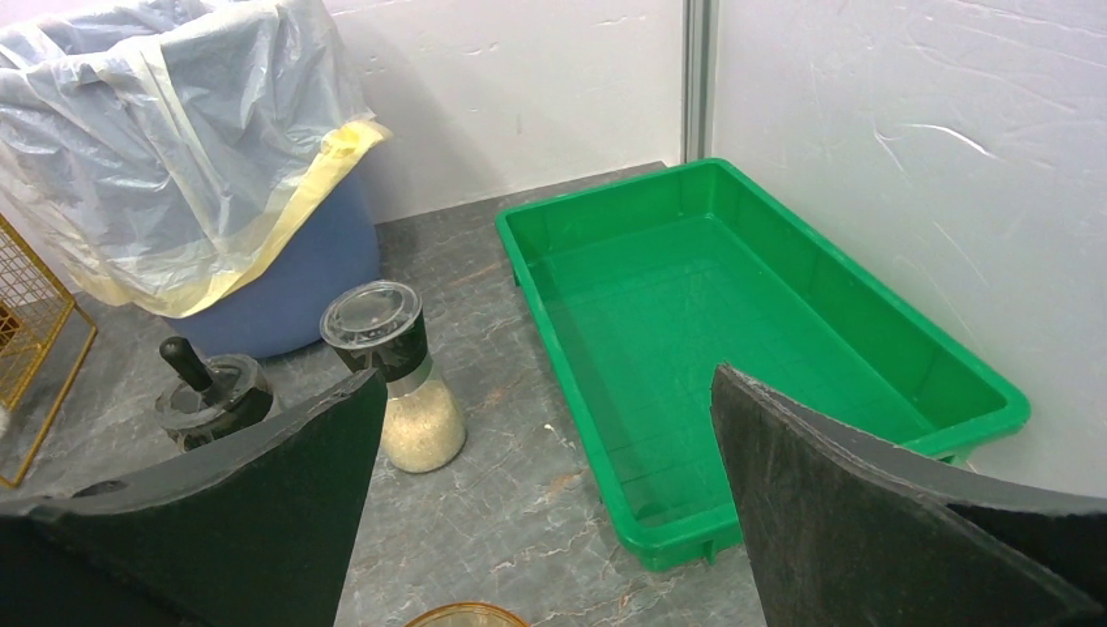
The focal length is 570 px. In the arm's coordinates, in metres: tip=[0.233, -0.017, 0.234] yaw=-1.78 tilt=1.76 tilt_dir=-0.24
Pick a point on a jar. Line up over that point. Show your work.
Jar: pixel (371, 325)
Where the gripper would land: below the image
Error right in the image ~ -0.120 m
Error up in the image ~ 0.149 m
Image right, in the arm's axes = (cos(yaw), sin(yaw)) = (cos(-1.78), sin(-1.78)) = (-0.208, -0.978)
Image up, in the arm's axes = (-sin(yaw), cos(yaw)) = (0.978, -0.208)
Move = error right * image right + error up * image up = -0.120 * (-0.208, -0.978) + 0.149 * (0.978, -0.208) = (0.171, 0.086) m
Target = tip + move = (0.233, -0.017) + (0.171, 0.086) = (0.404, 0.069) m
Length of the move = sqrt(0.171**2 + 0.086**2) = 0.191 m
Lined up before the move (within 0.02 m)? 0.191 >= 0.02, so no
